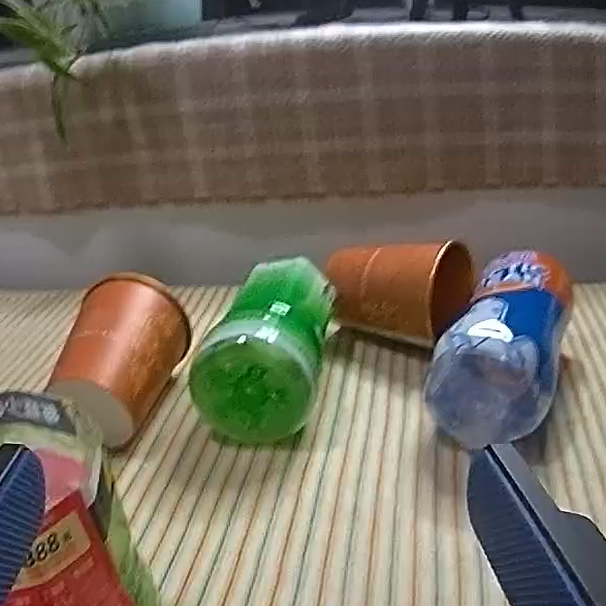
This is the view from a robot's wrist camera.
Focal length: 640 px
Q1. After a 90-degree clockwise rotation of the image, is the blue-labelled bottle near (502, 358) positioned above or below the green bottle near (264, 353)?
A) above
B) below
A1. B)

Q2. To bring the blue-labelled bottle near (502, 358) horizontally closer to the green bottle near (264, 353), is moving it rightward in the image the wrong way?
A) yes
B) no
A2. A)

